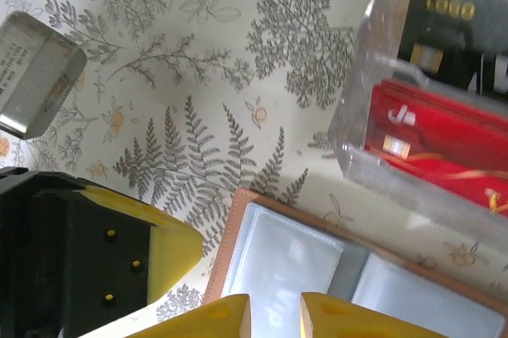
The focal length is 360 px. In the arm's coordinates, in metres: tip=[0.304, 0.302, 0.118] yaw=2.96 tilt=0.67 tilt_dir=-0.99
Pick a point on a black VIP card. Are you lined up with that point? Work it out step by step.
Black VIP card: at (492, 46)
Spot straight below the gripper: (366, 249)
Error right in the image ≈ 0.053 m
Error up in the image ≈ 0.076 m
Image right, in the arm's axes = (cos(yaw), sin(yaw)) = (cos(2.96), sin(2.96)) = (-0.984, 0.181)
Image up, in the arm's axes = (-sin(yaw), cos(yaw)) = (-0.181, -0.984)
Move = error right × image right + error up × image up = 0.053 × (-0.984, 0.181) + 0.076 × (-0.181, -0.984) = (-0.066, -0.065) m
New position = tip + move = (0.304, 0.302) + (-0.066, -0.065) = (0.238, 0.237) m
Length of the move = √((-0.066)² + (-0.065)²) = 0.093 m
Lined up (within 0.02 m)? 0.093 ≥ 0.02, so no
